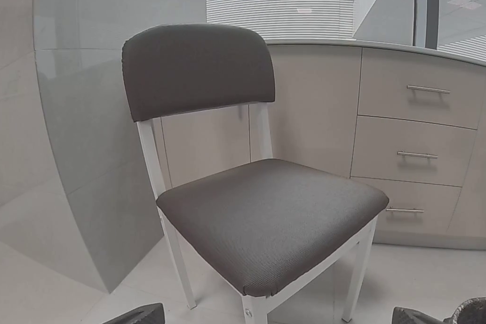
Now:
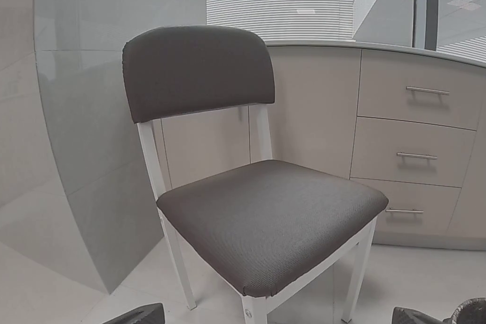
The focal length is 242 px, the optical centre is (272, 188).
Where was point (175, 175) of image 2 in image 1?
[175, 174]
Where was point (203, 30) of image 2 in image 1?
[203, 29]
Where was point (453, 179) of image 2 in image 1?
[454, 178]
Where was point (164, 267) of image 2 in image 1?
[164, 266]
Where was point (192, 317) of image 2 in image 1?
[192, 316]
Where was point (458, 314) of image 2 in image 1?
[459, 314]
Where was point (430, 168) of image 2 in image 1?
[430, 167]
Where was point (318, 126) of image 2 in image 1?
[318, 125]
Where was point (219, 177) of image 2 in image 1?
[219, 176]
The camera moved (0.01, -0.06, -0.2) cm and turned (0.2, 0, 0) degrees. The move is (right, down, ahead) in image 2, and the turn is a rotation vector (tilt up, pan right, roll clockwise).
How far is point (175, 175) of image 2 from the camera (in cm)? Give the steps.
Same point in image 1: (175, 174)
Lens distortion: small
With the camera's turn undone = (175, 174) rotated by (-0.2, 0, 0) degrees = (175, 175)
Shift in x = 175 - 175 = 0 px, too small to triangulate
Depth ~ 101.8 cm
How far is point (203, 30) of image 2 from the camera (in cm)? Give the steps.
Same point in image 1: (203, 29)
Lens distortion: too large to triangulate
Depth ~ 48.5 cm
